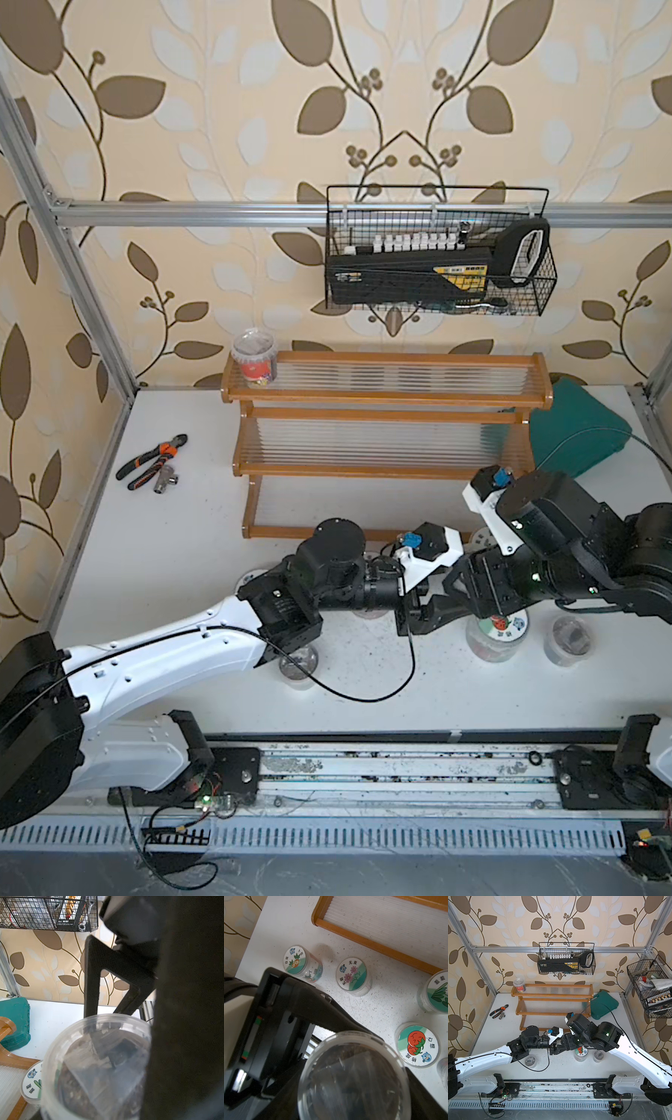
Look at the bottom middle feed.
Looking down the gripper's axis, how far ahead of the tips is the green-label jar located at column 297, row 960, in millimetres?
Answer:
305
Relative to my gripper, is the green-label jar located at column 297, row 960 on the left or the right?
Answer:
left
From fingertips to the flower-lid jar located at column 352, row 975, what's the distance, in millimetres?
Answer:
240
